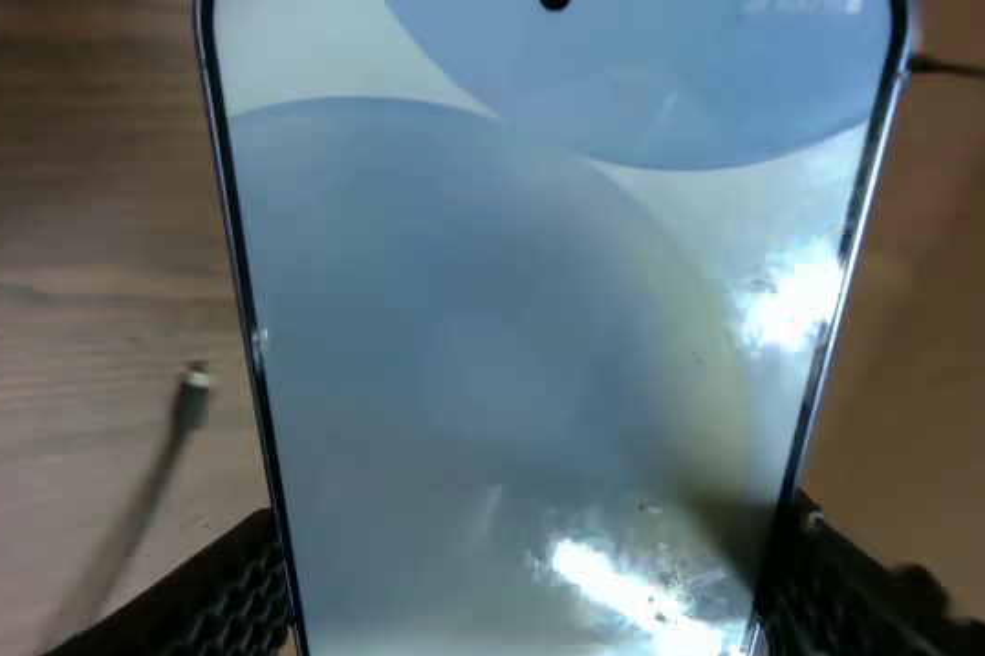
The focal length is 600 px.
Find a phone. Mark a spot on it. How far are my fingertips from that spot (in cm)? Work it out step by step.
Where the fingertips would meet: pixel (497, 541), depth ≈ 9.5 cm
Phone: pixel (548, 182), depth ≈ 7.0 cm
Ahead = object depth - fingertip depth = 7.0 - 9.5 = -2.5 cm
Right of the fingertips ≈ 0.6 cm
Down from the fingertips ≈ -5.1 cm
Distance = sqrt(ahead^2 + right^2 + down^2) = sqrt((-2.5)^2 + 0.6^2 + (-5.1)^2) = 5.7 cm
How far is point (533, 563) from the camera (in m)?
0.09
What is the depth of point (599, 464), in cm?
8.3
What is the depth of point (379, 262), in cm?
7.4
